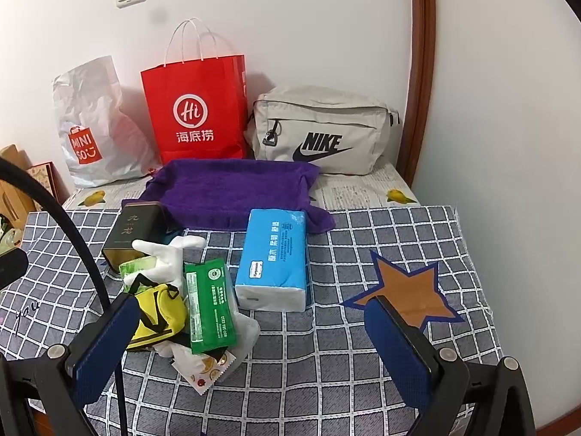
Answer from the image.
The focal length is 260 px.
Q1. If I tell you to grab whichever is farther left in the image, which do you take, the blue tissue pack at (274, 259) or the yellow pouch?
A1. The yellow pouch.

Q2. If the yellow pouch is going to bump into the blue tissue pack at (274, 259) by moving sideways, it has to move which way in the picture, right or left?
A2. Right.

